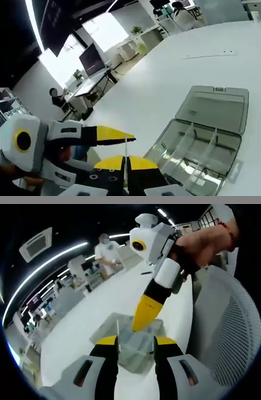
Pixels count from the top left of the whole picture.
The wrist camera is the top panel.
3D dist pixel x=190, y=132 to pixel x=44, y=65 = 5.1 meters
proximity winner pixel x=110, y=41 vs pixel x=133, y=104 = pixel x=133, y=104
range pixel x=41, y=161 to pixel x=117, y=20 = 6.2 meters
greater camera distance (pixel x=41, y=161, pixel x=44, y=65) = pixel x=44, y=65
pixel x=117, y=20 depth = 4.9 meters
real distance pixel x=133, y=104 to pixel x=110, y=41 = 5.2 meters
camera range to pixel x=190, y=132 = 0.2 meters
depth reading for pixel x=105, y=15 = 4.6 meters
